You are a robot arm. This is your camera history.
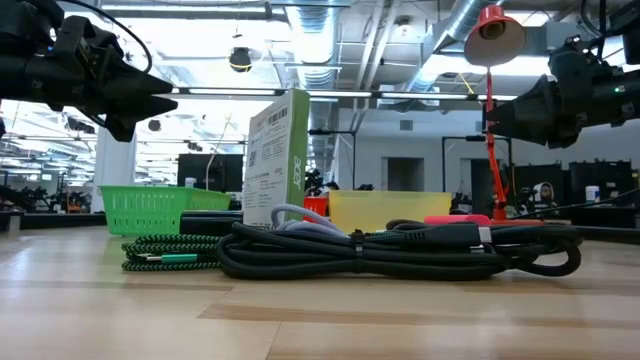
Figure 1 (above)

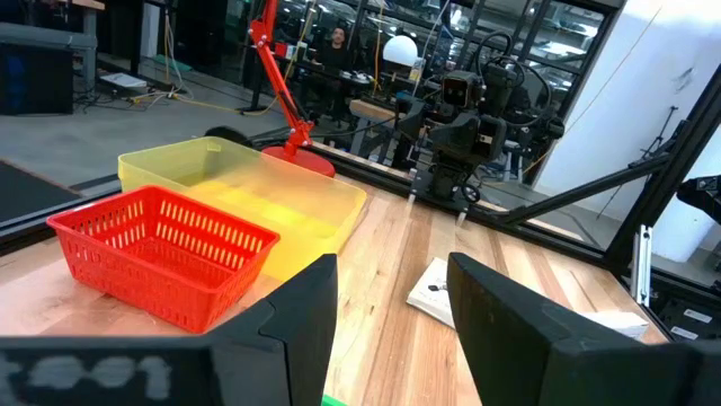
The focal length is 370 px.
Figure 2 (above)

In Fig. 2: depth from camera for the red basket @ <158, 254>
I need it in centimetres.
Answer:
~36.4 cm
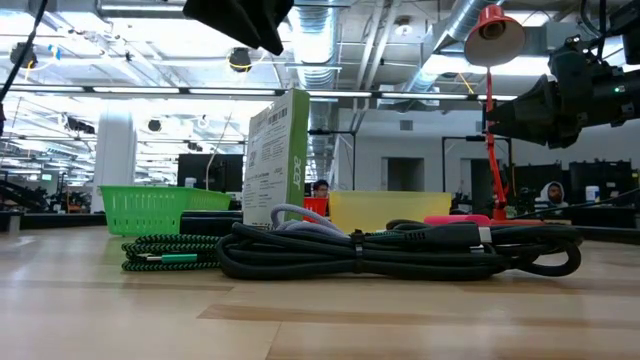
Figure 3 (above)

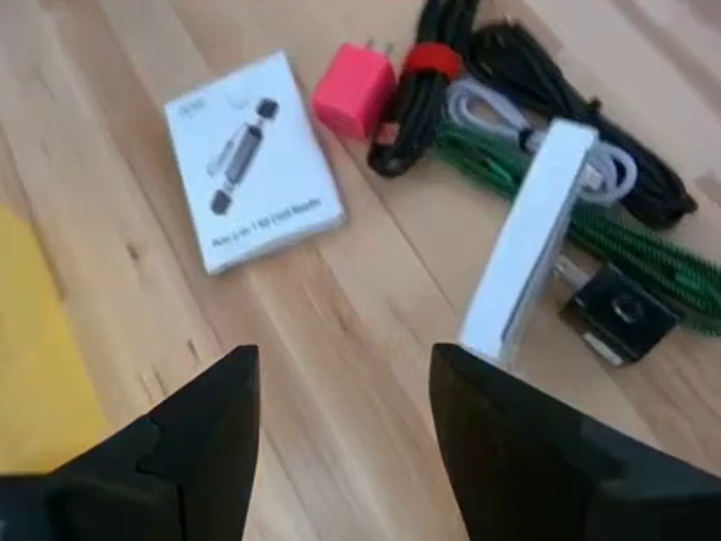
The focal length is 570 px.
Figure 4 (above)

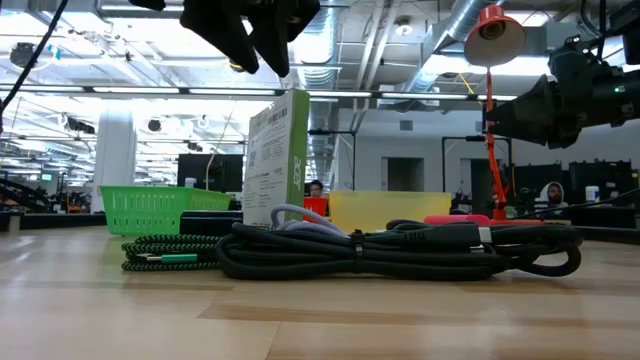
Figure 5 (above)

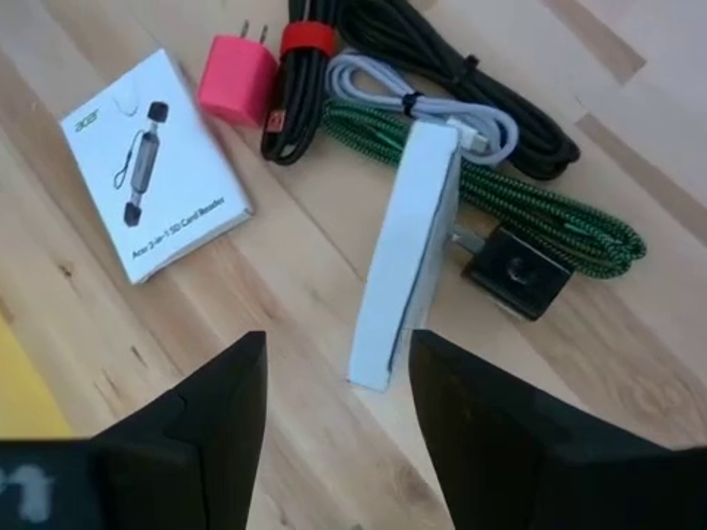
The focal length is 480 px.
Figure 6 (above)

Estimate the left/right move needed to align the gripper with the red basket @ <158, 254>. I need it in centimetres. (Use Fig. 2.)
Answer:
21.6 cm to the left
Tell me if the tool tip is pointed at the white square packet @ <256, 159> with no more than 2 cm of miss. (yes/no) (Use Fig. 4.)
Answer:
no
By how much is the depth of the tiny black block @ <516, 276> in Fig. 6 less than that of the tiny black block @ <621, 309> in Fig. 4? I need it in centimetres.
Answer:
3.4 cm
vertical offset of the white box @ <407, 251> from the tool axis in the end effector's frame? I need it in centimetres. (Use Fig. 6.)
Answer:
1.0 cm up
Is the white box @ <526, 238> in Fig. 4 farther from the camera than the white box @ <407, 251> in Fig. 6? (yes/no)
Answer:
yes
